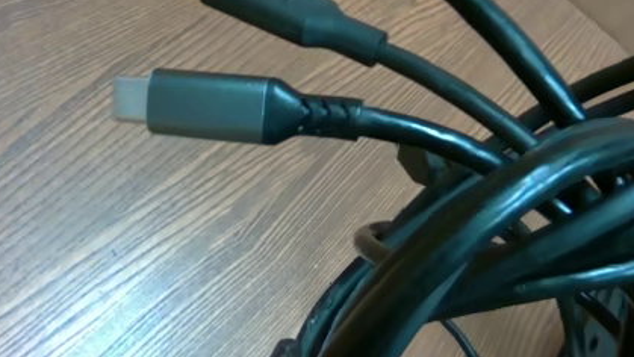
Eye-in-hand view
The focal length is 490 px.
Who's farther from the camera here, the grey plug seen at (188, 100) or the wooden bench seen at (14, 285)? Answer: wooden bench
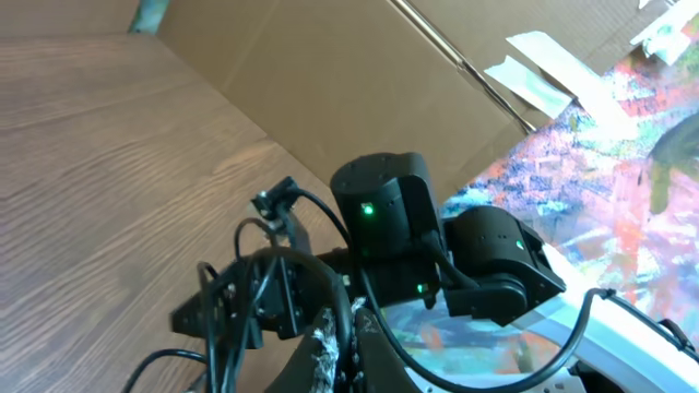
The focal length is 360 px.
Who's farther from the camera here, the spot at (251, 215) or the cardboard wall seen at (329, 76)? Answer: cardboard wall seen at (329, 76)
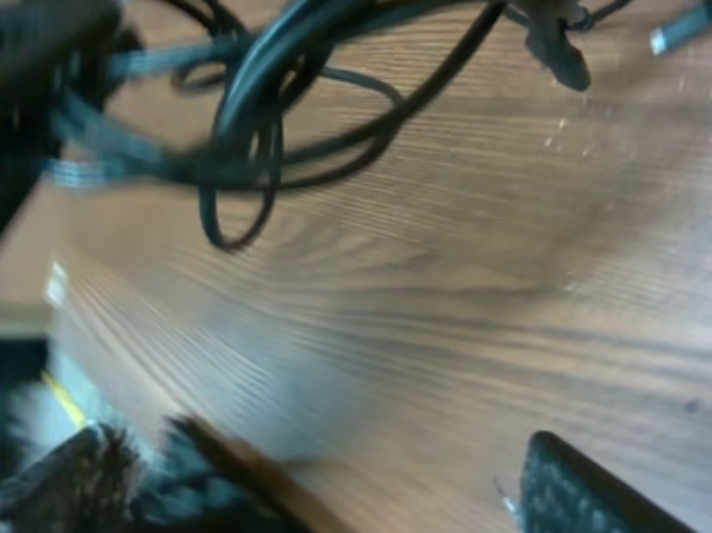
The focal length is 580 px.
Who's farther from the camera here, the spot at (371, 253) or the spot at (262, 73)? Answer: spot at (371, 253)
